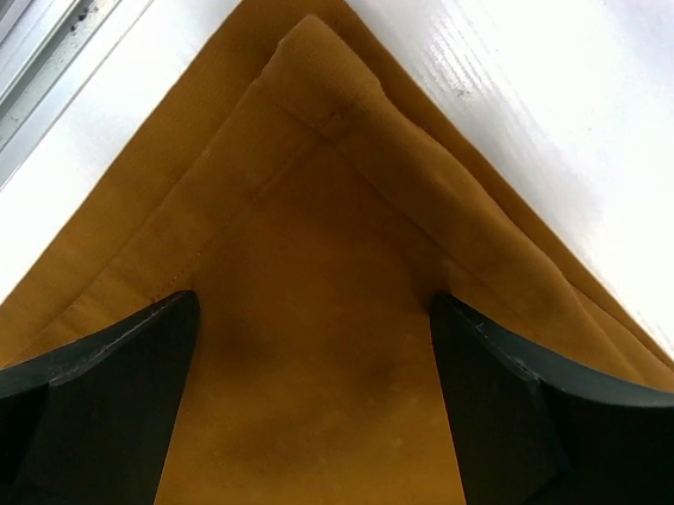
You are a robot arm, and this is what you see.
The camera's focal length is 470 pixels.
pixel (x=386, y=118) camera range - 4.8 inches.
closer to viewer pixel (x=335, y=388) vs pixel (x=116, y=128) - Pixel (x=116, y=128).
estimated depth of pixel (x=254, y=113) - 5.0 inches.
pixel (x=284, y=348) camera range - 6.2 inches.
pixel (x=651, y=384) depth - 6.0 inches.
